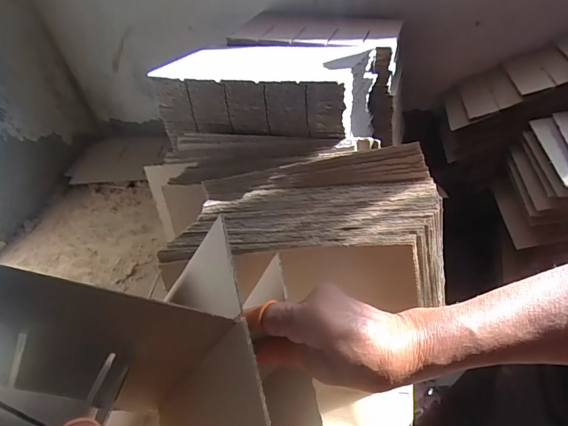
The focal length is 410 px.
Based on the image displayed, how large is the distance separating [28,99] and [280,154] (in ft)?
1.937

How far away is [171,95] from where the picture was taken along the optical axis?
1.989 feet

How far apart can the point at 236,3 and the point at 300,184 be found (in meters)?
0.458

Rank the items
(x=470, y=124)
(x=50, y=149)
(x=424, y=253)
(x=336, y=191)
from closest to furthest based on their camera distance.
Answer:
(x=424, y=253) < (x=336, y=191) < (x=470, y=124) < (x=50, y=149)

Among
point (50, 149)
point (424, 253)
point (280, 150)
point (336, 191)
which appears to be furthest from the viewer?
point (50, 149)

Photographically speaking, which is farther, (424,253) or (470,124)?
(470,124)

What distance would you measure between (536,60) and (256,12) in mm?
545

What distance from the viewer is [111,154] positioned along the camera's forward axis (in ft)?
3.192

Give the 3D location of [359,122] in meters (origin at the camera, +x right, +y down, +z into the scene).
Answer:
(0.127, -0.146, 0.669)

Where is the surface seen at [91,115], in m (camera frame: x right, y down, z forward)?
(-0.423, -0.216, 1.008)

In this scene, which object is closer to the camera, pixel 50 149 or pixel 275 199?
pixel 275 199

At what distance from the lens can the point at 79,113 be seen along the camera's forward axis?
98.2 cm

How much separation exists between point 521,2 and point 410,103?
0.283 m

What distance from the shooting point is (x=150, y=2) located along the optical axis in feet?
2.703

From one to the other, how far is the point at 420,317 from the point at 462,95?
696mm

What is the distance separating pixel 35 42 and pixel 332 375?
0.915m

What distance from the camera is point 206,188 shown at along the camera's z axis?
0.545 metres

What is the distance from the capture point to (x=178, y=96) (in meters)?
0.600

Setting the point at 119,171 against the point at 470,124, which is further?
the point at 119,171

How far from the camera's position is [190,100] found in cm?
59.7

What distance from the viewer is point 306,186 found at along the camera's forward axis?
507mm

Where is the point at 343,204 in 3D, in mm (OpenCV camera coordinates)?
(71, -9, 468)

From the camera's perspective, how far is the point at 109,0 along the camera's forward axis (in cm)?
83.6
